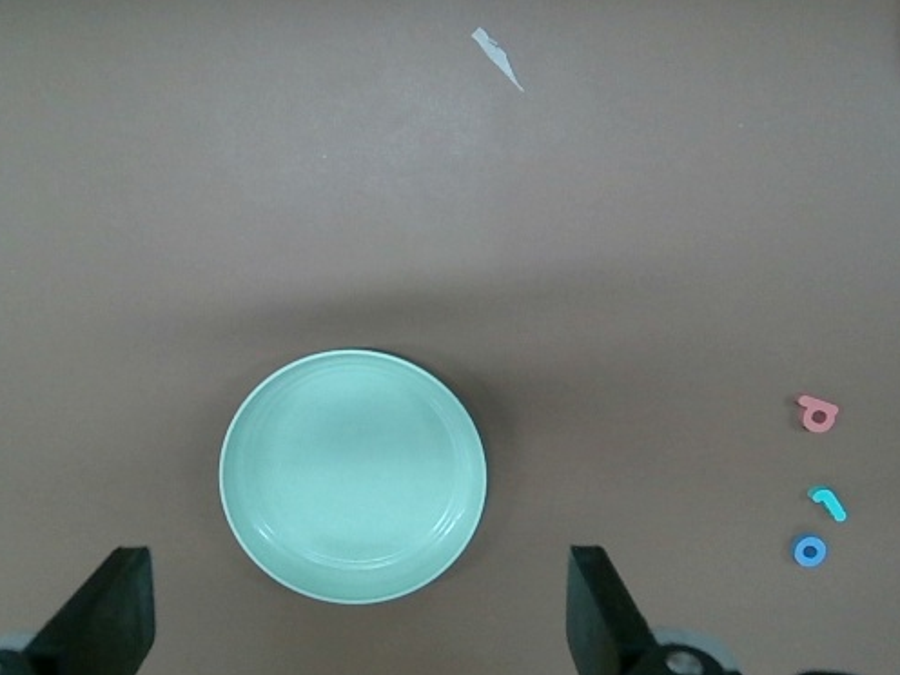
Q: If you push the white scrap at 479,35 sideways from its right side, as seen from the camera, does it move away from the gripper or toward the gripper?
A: toward the gripper
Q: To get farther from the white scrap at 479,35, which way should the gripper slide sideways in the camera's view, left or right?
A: left
